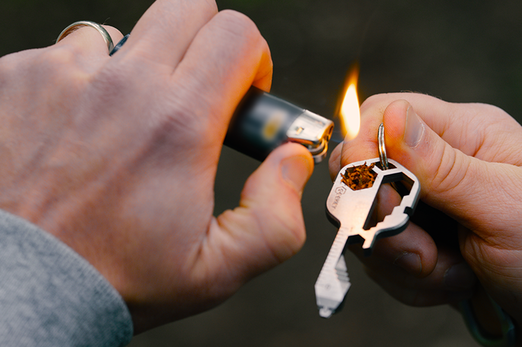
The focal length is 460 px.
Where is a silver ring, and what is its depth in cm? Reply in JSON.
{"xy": [91, 25], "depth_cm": 19.5}
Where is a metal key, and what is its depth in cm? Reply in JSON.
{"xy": [357, 225], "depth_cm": 16.4}
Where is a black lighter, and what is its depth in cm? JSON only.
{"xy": [271, 125], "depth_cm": 16.0}
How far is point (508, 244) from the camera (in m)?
0.201
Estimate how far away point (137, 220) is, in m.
0.147
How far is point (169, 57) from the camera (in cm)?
16.4
